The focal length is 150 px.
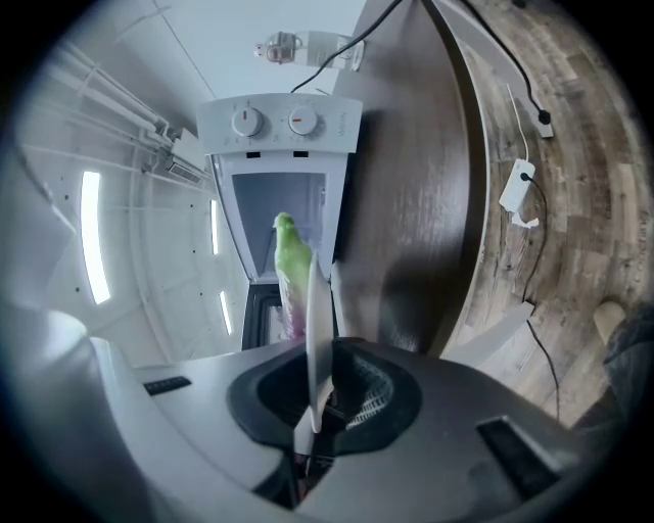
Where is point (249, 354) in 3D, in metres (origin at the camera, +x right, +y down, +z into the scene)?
(-0.040, 0.050, 0.067)

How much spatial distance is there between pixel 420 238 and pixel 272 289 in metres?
0.382

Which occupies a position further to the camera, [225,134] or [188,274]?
[188,274]

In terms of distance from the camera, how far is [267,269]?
43.7 centimetres

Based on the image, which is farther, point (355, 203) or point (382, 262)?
point (355, 203)

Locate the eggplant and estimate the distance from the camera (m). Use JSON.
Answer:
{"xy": [291, 269], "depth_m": 0.104}

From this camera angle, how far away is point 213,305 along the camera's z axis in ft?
11.387

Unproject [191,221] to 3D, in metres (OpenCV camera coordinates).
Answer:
(-3.066, -0.829, 2.750)

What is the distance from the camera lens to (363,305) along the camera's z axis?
24.3 centimetres

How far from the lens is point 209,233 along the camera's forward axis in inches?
133.77

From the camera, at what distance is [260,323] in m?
0.349

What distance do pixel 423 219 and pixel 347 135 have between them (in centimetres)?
17.2

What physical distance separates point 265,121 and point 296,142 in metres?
0.053

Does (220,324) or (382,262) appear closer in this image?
(382,262)

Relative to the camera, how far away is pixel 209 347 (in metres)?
3.072

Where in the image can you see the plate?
(318, 307)

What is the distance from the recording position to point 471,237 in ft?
0.253

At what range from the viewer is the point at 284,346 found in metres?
0.082

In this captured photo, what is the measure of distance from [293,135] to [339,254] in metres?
0.275
